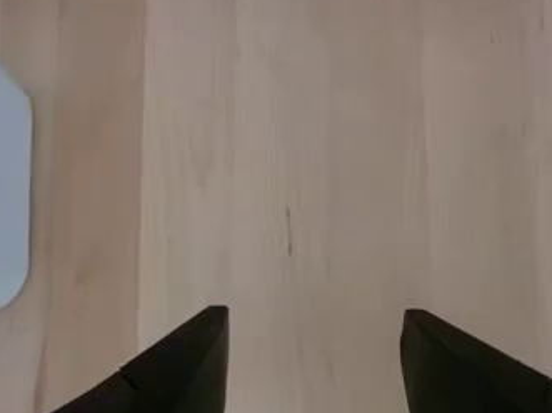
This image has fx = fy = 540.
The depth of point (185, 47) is 28.4 centimeters.
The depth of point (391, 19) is 27.8 centimeters.
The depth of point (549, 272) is 24.8 centimeters.
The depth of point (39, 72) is 28.9 centimeters.
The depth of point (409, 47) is 27.4 centimeters.
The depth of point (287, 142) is 27.0 centimeters.
